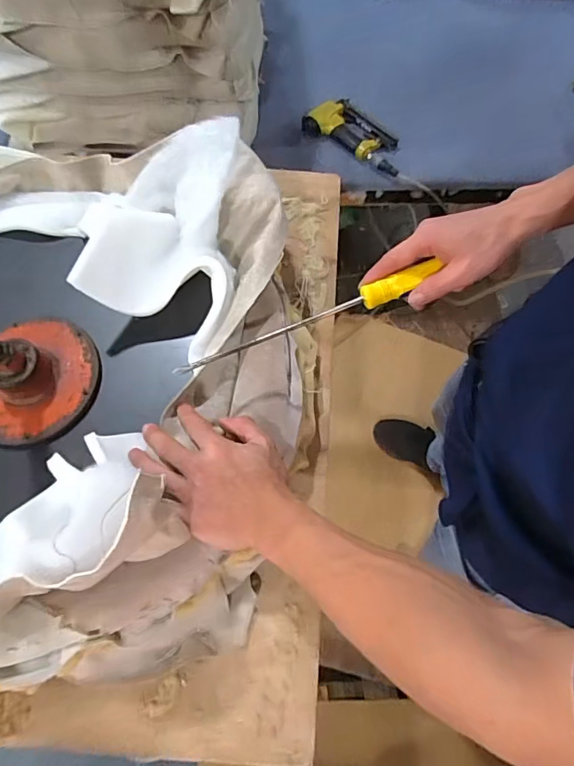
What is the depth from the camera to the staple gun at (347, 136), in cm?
114.2
